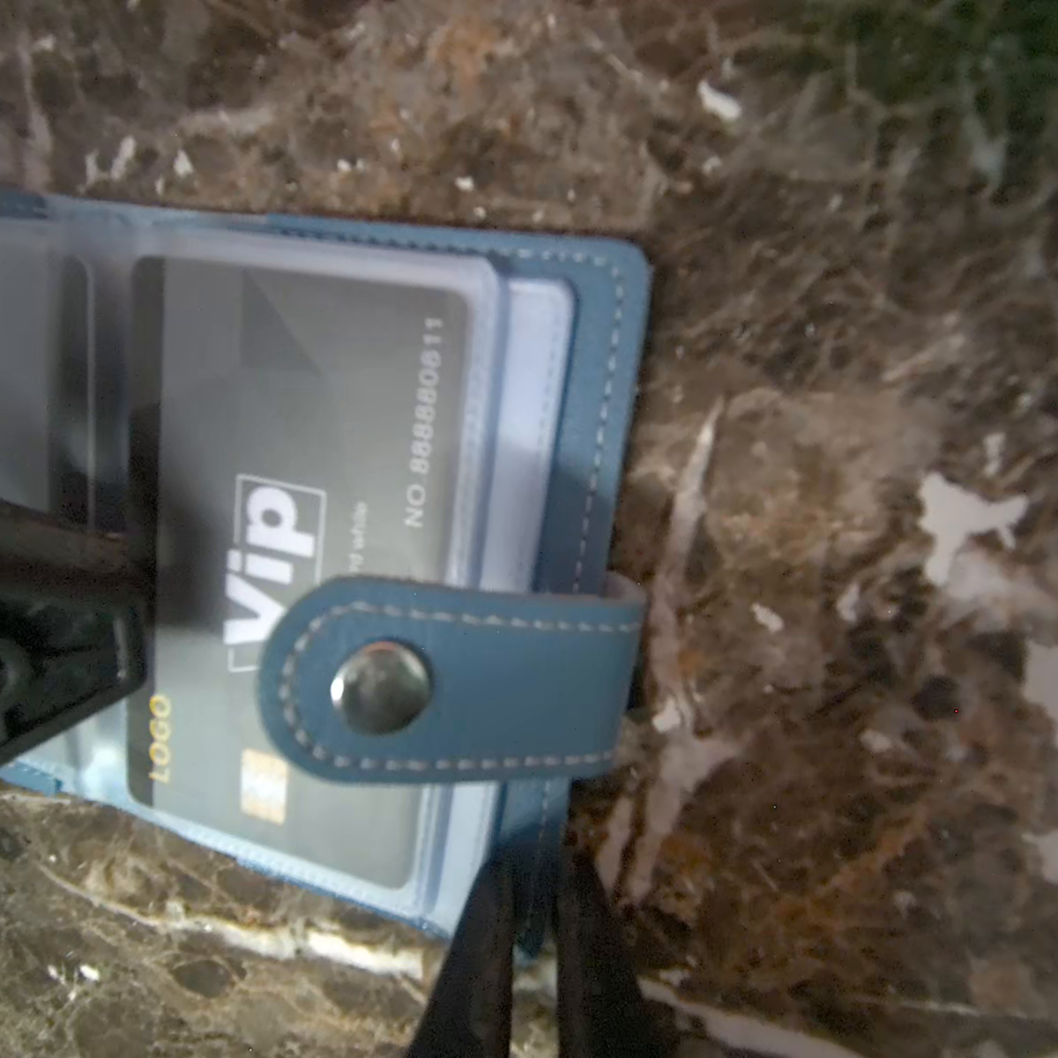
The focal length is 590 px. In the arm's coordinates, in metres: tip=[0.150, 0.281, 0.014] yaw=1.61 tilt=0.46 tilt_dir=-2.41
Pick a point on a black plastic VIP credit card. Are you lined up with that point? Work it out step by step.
Black plastic VIP credit card: at (304, 420)
Where the gripper would land: (525, 888)
Error right in the picture ≈ -0.029 m
Error up in the picture ≈ 0.068 m
Picture right, in the arm's axes = (cos(yaw), sin(yaw)) = (cos(1.61), sin(1.61)) = (-0.039, 0.999)
Picture up, in the arm's axes = (-sin(yaw), cos(yaw)) = (-0.999, -0.039)
Move = error right × picture right + error up × picture up = -0.029 × (-0.039, 0.999) + 0.068 × (-0.999, -0.039) = (-0.067, -0.032) m
New position = tip + move = (0.150, 0.281) + (-0.067, -0.032) = (0.083, 0.249) m
Distance to move = √((-0.067)² + (-0.032)²) = 0.074 m
Lined up (within 0.02 m)? 0.074 ≥ 0.02, so no
